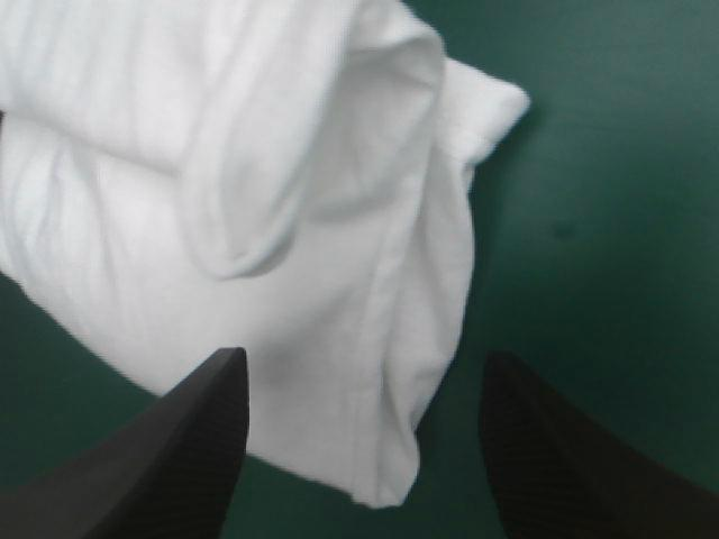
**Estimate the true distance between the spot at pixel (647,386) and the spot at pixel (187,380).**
10.2 cm.

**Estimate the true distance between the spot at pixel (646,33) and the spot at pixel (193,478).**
12.6 cm.

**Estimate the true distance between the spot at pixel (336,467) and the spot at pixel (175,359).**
5.8 cm.

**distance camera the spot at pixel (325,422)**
15.2 cm.

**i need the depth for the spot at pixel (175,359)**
16.8 cm.

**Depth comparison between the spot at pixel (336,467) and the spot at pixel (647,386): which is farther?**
The spot at pixel (336,467).

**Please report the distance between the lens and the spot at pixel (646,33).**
12.2 cm.

